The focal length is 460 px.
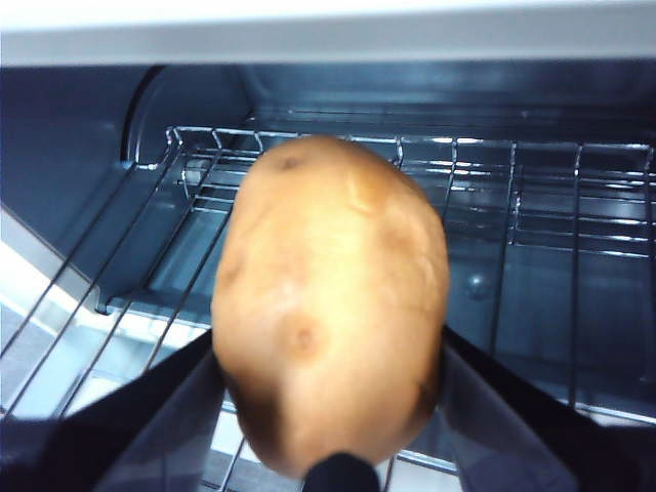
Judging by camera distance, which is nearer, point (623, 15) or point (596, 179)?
point (623, 15)

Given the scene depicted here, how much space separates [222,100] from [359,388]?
0.787 ft

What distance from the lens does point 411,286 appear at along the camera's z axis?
9.6cm

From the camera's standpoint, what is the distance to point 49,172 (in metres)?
0.19

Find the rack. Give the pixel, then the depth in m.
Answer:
[533,205], 0.237 m

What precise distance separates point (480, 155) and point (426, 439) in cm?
15.8

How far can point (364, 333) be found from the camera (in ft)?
0.29

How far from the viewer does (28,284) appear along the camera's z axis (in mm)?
206

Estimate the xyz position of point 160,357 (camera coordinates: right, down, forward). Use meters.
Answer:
(-0.089, 0.057, 0.235)

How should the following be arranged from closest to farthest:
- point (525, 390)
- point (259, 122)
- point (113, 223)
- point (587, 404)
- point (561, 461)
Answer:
point (561, 461) → point (525, 390) → point (587, 404) → point (113, 223) → point (259, 122)

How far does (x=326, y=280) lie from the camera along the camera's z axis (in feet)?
0.29

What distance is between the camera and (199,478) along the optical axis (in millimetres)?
89

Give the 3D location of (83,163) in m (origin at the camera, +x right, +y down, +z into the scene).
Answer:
(-0.112, -0.036, 0.207)

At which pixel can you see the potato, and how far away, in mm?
(330, 338), 87 mm

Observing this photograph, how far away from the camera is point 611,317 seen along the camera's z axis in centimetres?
19.7

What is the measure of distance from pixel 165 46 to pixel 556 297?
19.0 cm

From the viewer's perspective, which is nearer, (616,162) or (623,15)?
(623,15)

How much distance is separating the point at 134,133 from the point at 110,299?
83 millimetres

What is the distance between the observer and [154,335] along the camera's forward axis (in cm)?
22.4
